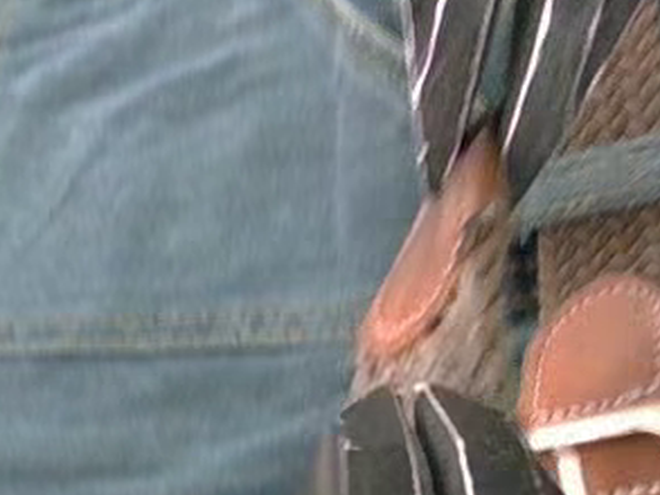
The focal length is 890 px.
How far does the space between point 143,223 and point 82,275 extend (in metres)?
0.022

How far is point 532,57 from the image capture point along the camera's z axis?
0.113 m

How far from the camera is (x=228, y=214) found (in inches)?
9.44

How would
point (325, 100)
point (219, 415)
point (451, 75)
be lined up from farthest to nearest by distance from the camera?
point (325, 100) → point (219, 415) → point (451, 75)

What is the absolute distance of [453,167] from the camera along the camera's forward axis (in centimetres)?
11.9

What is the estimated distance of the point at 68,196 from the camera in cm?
26.6

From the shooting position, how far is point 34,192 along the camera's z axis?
0.893 feet

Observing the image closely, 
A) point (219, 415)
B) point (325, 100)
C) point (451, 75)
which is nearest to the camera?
point (451, 75)

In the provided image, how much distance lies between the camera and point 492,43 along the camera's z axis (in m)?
0.122

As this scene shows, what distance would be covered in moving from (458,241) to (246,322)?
0.112 meters

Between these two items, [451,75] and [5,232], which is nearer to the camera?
[451,75]

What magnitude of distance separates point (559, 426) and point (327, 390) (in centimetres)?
6.1

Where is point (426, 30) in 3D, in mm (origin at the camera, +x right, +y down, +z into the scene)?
(12, -27, 116)

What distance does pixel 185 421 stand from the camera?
204mm

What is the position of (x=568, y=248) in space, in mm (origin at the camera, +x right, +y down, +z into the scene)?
(47, 0, 177)

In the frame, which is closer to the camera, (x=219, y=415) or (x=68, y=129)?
(x=219, y=415)

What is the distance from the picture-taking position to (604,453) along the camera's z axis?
0.143 metres

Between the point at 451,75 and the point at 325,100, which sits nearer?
the point at 451,75

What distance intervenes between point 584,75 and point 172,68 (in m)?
0.190

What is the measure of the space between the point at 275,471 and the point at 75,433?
0.186ft

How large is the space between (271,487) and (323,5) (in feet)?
0.492

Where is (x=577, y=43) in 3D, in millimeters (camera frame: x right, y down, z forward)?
(30, -25, 113)

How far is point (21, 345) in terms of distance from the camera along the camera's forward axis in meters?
0.237
